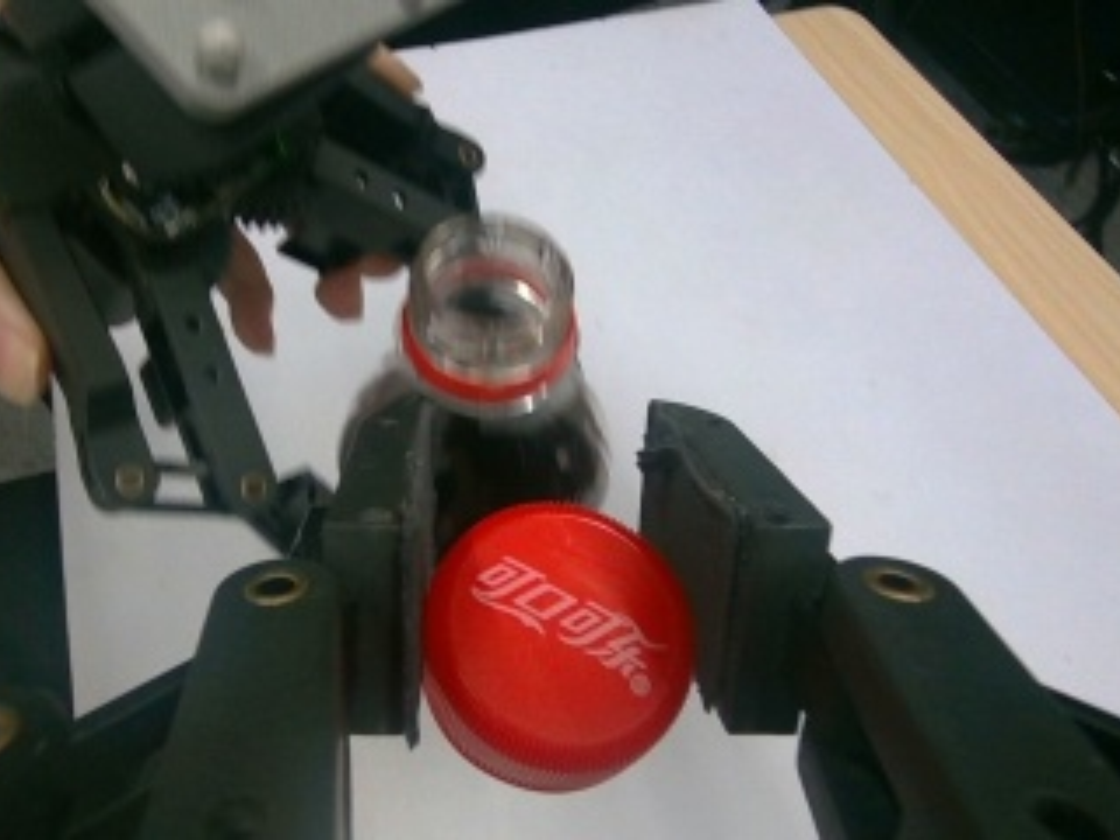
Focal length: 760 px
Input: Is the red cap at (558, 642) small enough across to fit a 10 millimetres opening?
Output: No.
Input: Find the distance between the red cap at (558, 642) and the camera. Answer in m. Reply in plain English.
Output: Seen from the camera, the red cap at (558, 642) lies at a depth of 0.07 metres.
